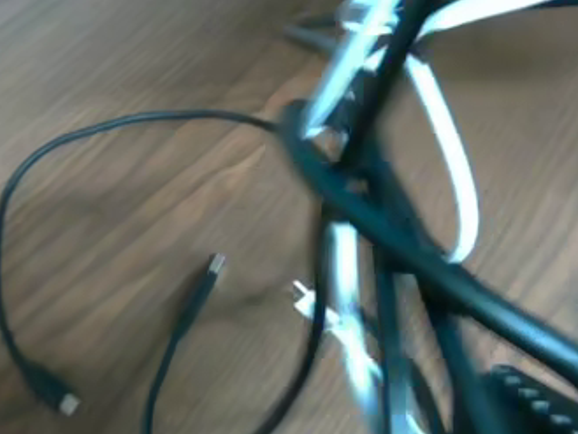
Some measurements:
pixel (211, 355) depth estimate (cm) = 27.7
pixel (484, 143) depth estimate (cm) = 36.4
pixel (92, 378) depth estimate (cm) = 26.4
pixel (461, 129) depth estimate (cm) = 36.8
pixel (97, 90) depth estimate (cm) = 35.4
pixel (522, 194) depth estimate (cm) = 34.7
